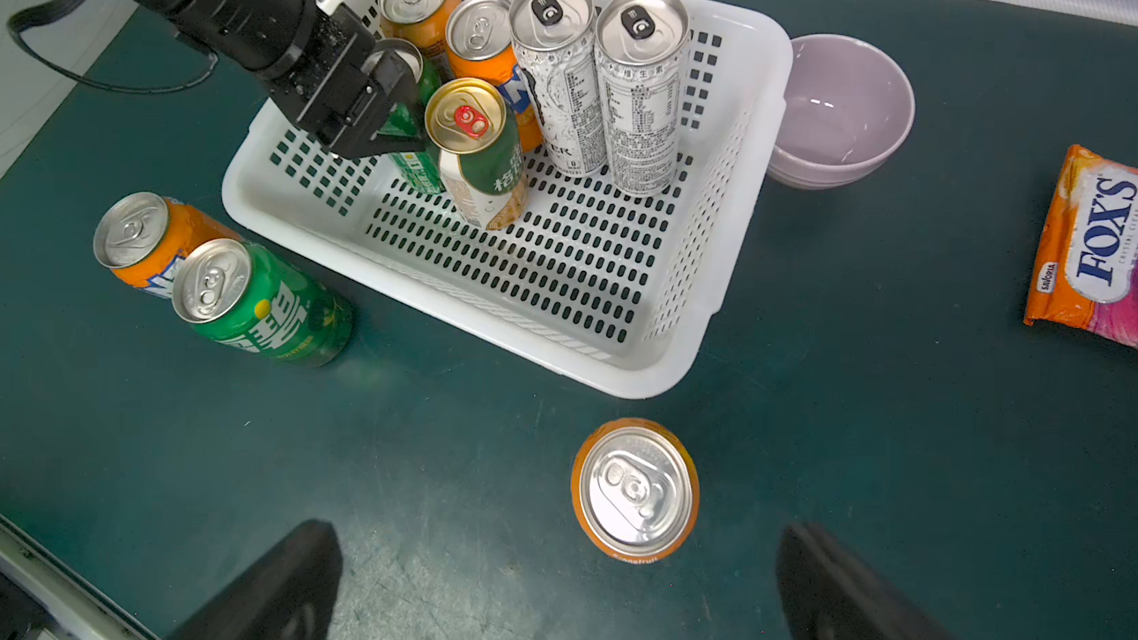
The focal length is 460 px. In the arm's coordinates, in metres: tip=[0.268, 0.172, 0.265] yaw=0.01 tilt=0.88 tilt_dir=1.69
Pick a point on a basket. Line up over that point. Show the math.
Basket: at (625, 378)
Going straight down, the gripper lands at: (586, 523)
Error right in the image: about 0.023 m
Error up in the image: about 0.067 m
Image right, in the arm's axes = (cos(yaw), sin(yaw)) = (cos(0.01), sin(0.01)) = (1.000, 0.010)
Image up, in the arm's axes = (-sin(yaw), cos(yaw)) = (-0.010, 1.000)
Move = error right * image right + error up * image up = 0.023 * (1.000, 0.010) + 0.067 * (-0.010, 1.000) = (0.022, 0.067) m
Goal = tip + move = (0.268, 0.172) + (0.022, 0.067) = (0.290, 0.239) m
Distance to move = sqrt(0.022^2 + 0.067^2) = 0.071 m
Lined up before the move (within 0.02 m)? 0.071 >= 0.02, so no
